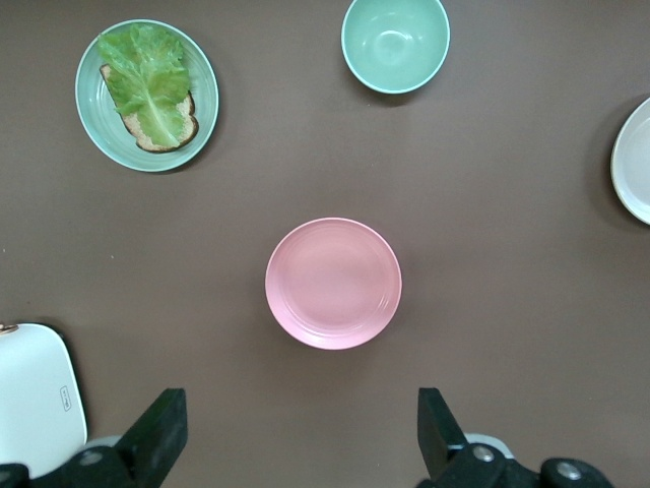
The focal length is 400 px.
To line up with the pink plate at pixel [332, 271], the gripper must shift right.
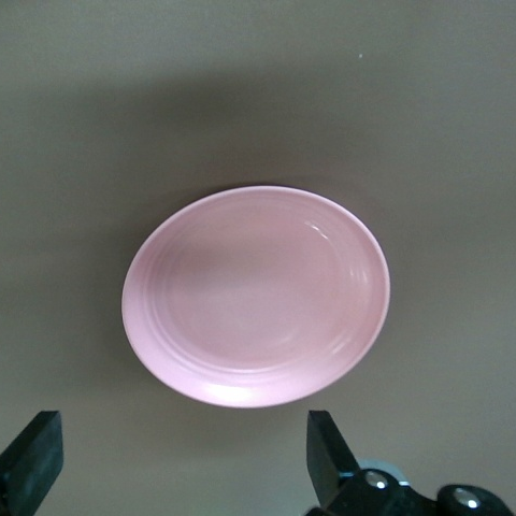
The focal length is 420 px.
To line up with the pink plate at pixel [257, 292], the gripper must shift right.
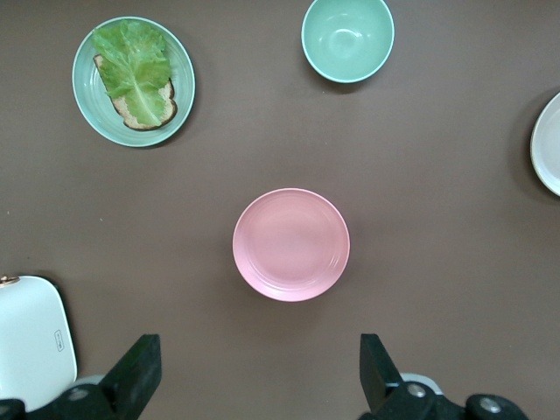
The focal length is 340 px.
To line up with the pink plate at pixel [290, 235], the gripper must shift right.
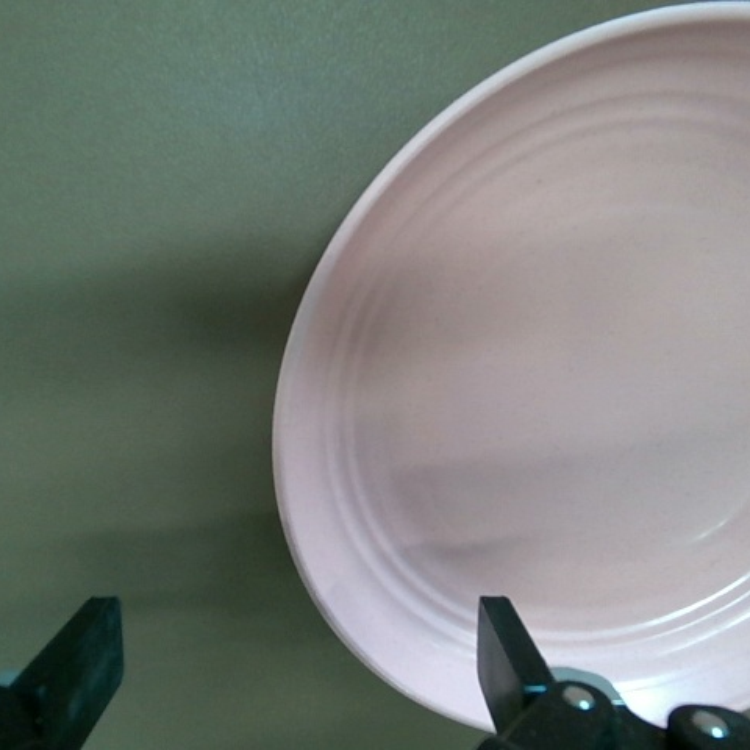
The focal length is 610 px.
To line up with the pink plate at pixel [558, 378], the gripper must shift right.
